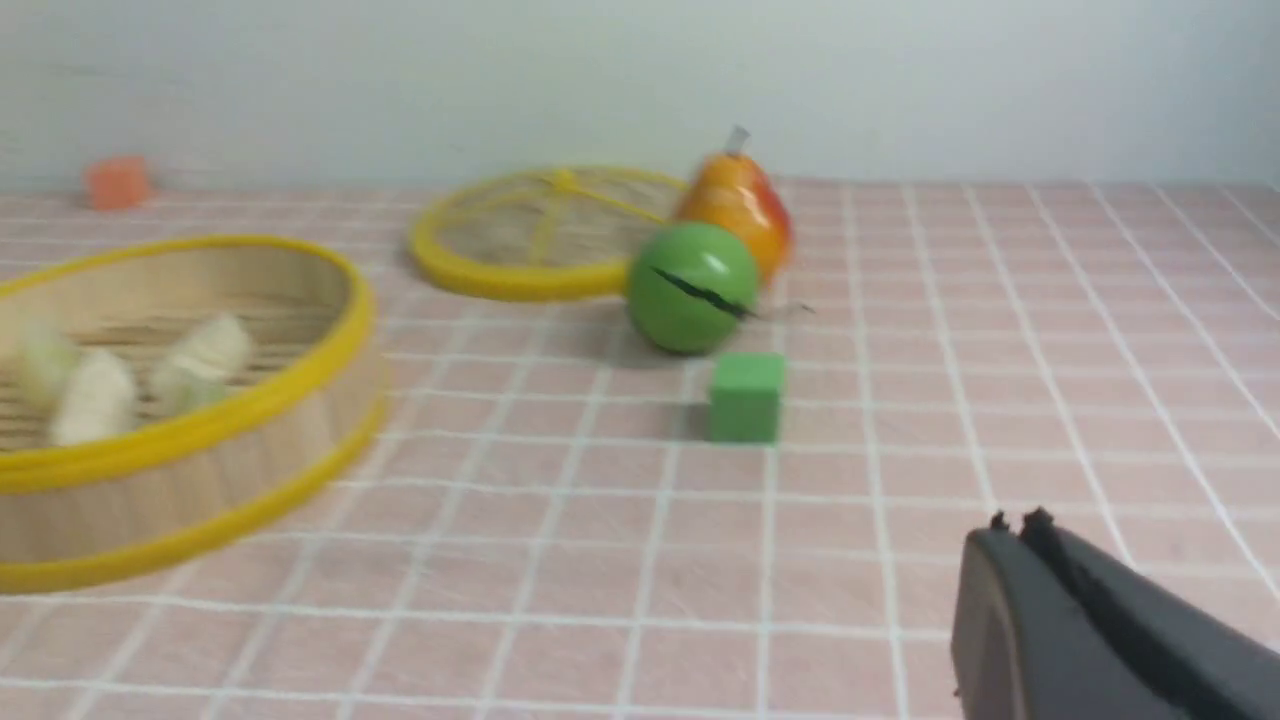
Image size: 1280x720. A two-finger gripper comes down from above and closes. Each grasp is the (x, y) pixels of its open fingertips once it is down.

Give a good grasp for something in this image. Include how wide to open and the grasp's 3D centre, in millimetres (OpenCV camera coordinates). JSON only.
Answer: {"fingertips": [[692, 413], [805, 416]], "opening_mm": 56, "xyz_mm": [45, 19, 456]}

